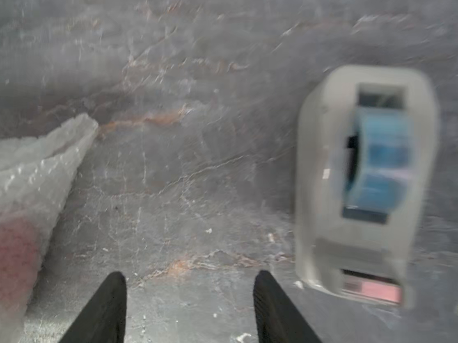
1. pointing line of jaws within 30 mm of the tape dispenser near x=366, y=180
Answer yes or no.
No
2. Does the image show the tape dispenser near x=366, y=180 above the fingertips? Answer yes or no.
Yes
